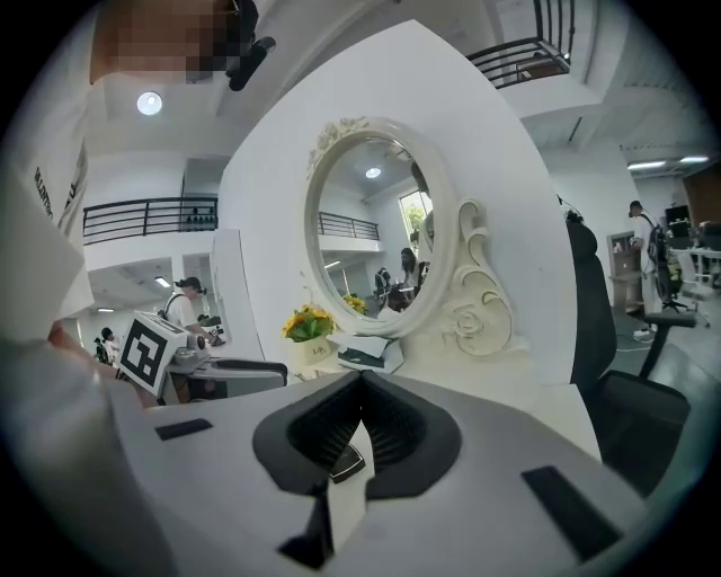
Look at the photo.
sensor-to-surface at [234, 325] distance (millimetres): 1372
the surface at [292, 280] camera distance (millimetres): 791
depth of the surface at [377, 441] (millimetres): 83
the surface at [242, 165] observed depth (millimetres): 1324
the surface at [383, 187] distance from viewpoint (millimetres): 434
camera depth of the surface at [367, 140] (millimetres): 410
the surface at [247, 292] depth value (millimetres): 1503
